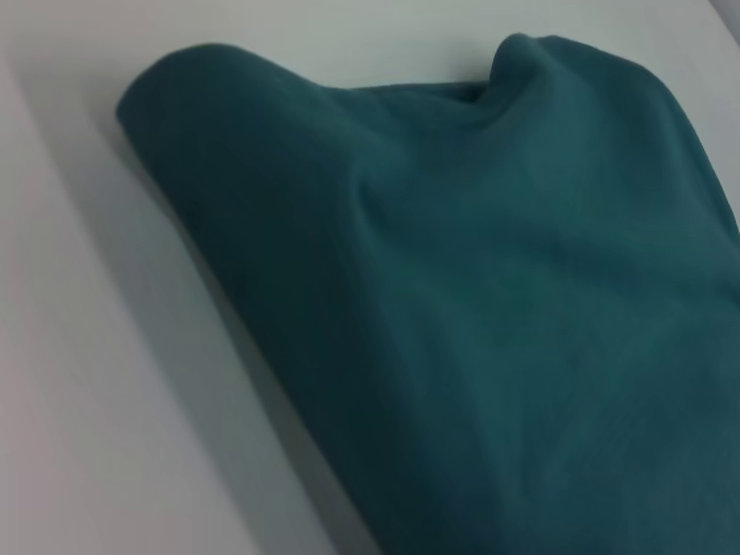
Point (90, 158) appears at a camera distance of 0.221m.
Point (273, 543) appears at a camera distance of 0.199m.
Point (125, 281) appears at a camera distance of 0.209m.
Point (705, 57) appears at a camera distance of 0.620m.
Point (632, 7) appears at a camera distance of 0.571m.
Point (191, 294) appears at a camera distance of 0.219m.
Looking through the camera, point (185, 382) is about 0.205m away.
